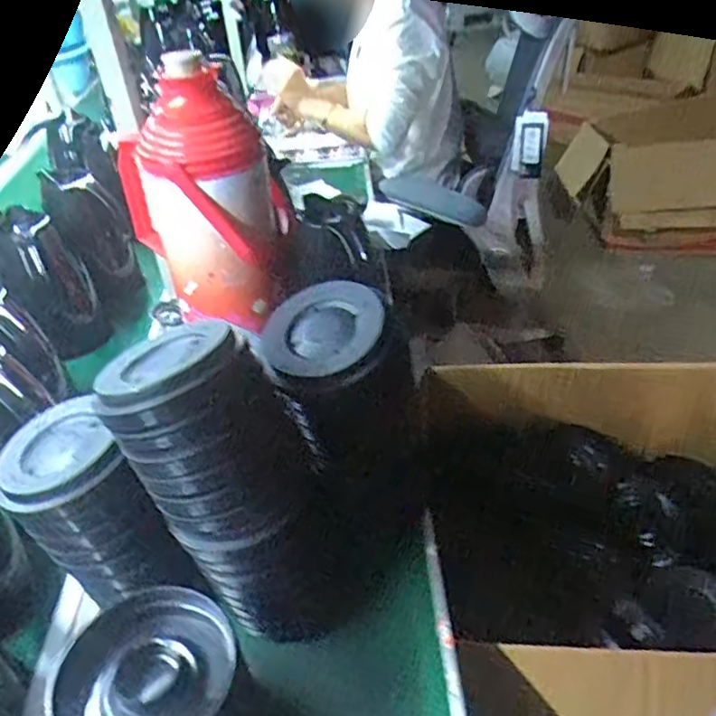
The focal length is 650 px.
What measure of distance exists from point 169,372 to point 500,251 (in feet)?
3.59

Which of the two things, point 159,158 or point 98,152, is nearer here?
point 159,158

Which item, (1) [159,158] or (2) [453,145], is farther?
(2) [453,145]

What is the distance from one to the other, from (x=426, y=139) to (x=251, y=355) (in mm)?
955

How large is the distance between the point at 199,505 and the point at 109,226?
2.165 feet

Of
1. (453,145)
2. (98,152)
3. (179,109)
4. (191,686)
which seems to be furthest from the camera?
(453,145)

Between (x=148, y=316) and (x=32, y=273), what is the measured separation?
182 mm

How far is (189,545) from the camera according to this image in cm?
51.5

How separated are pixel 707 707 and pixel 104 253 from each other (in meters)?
0.98

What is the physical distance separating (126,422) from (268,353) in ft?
0.43

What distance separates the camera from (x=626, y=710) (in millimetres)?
612

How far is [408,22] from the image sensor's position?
110.5cm

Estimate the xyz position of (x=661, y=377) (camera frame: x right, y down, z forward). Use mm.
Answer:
(437, 28, 933)

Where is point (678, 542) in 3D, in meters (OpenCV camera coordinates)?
(0.440, 0.254, 0.889)

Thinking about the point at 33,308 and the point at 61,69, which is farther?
the point at 61,69

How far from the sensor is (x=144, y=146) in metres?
0.77

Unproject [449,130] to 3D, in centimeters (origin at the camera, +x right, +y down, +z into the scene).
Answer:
(18.2, -45.1, 128.6)

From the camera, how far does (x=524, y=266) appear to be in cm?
154.4

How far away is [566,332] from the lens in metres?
2.07

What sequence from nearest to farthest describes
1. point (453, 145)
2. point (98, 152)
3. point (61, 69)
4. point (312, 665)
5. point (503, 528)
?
1. point (312, 665)
2. point (503, 528)
3. point (98, 152)
4. point (453, 145)
5. point (61, 69)

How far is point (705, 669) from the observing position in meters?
0.60

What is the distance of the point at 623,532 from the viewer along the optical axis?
34.88 inches

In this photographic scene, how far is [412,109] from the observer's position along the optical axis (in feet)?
4.11
